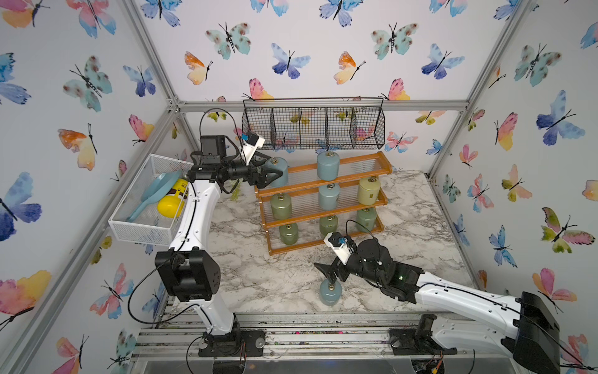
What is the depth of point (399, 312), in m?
0.824
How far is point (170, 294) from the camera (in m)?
0.485
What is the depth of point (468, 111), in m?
0.958
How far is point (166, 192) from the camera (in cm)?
69.7
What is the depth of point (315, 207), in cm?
92.6
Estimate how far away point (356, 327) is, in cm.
79.3
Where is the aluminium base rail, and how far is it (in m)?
(333, 336), 0.780 m
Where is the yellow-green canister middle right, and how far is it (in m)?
(368, 190), 0.871 m
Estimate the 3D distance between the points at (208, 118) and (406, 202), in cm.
98.4
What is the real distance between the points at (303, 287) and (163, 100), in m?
0.891
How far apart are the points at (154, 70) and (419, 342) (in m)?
1.223
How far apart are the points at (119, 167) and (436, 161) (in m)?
1.315
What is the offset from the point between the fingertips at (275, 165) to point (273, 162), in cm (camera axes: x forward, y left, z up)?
-0.5, 0.7, 0.7
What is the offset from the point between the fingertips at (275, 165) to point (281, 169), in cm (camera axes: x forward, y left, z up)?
-0.8, -2.0, -1.4
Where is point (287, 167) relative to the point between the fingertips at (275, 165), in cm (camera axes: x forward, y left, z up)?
-0.3, -3.7, -0.6
